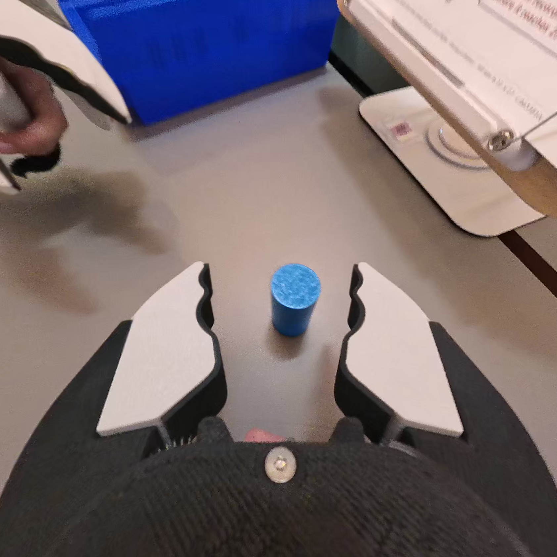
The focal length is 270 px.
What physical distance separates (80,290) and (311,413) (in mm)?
208

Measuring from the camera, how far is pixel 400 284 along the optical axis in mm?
226

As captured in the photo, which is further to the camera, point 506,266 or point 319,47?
point 319,47

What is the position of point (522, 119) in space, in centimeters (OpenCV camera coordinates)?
(13.5, -8.8, 14.7)

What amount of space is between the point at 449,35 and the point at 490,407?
0.760 ft

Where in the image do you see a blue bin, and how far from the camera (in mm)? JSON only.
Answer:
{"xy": [196, 39], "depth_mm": 267}

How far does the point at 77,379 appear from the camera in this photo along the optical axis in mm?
70

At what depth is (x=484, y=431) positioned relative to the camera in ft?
0.192

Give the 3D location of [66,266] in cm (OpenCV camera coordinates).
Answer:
(-18.3, -1.0, 23.1)

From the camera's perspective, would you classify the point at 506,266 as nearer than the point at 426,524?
No

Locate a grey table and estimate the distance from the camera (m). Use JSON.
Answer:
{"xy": [238, 201], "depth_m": 0.265}

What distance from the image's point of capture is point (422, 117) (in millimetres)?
318

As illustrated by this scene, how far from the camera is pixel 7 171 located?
0.134 metres

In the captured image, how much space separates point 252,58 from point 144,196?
8.20 inches

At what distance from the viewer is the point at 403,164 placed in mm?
291

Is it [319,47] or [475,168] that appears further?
[319,47]

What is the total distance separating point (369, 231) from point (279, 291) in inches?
5.40

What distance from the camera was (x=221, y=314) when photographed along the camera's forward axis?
213mm

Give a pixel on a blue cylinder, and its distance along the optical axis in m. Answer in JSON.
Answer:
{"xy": [295, 299], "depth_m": 0.154}

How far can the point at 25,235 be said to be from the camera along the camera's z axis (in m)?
0.245
